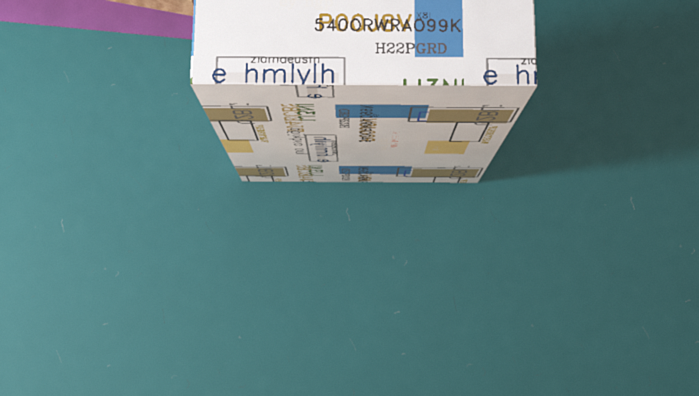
In camera coordinates, the box near (363,85) has a depth of forty-five centimetres.
In camera coordinates, the surface at (552,86) has a depth of sixty-seven centimetres.
In camera coordinates, the surface at (641,318) has a depth of sixty-four centimetres.
In camera coordinates, the surface at (556,148) has a depth of sixty-six centimetres.
In camera coordinates, the surface at (377,143) has a depth of fifty-five centimetres.
